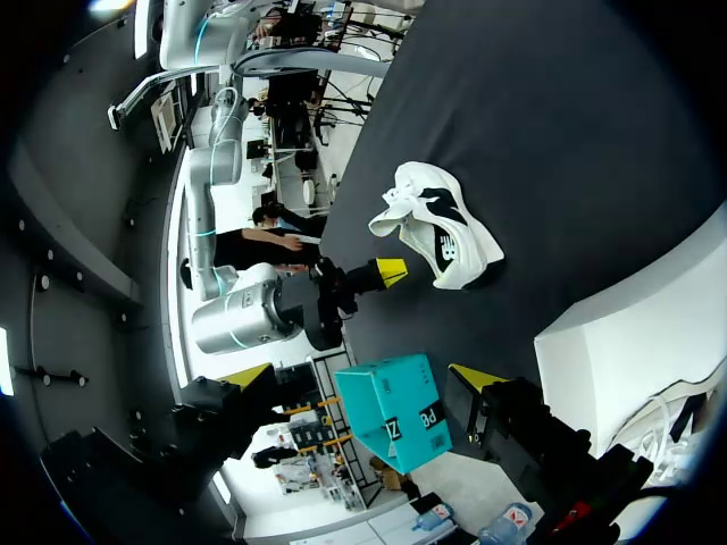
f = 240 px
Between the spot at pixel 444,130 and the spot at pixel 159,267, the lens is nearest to the spot at pixel 444,130.
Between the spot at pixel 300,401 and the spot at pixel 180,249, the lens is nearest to the spot at pixel 300,401.
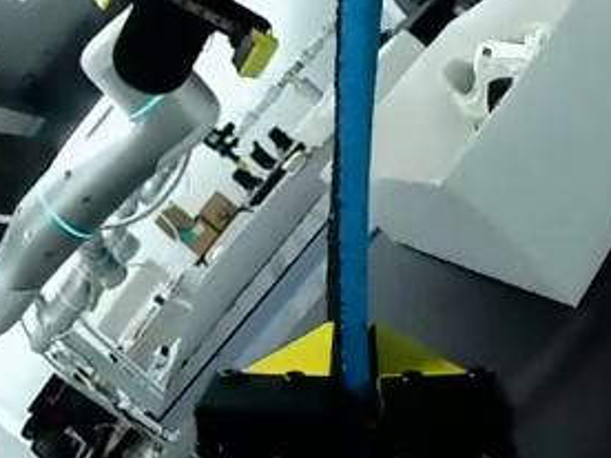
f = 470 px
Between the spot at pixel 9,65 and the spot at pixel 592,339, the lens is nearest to the spot at pixel 592,339.
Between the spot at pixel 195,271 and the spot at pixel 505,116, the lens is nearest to the spot at pixel 505,116.
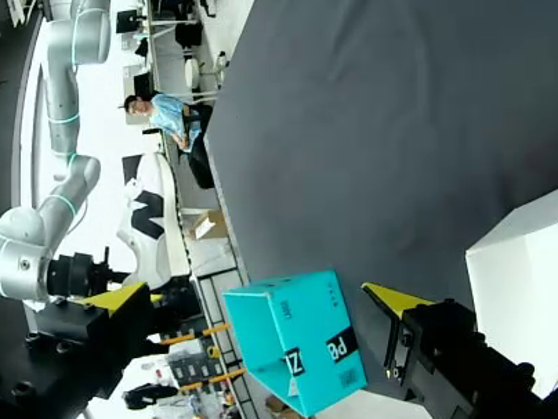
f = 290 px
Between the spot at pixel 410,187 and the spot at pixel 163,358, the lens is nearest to the spot at pixel 410,187.
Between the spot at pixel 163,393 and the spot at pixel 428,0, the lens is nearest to the spot at pixel 428,0.
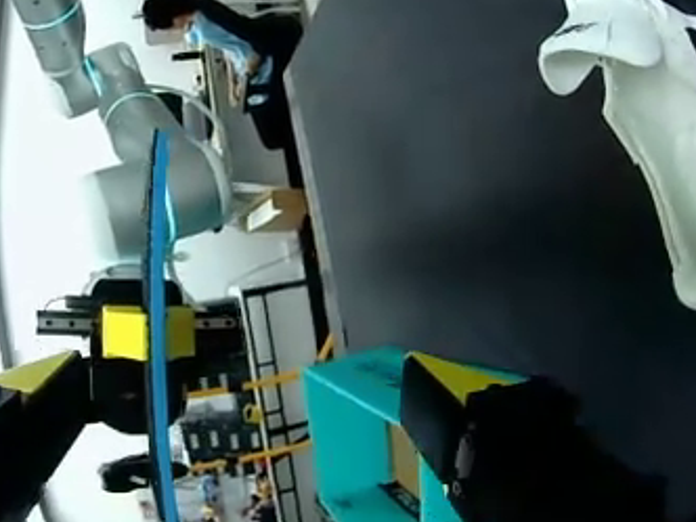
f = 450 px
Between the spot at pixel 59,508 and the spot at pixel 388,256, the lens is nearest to the spot at pixel 388,256.
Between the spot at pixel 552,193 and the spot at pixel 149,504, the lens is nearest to the spot at pixel 552,193.
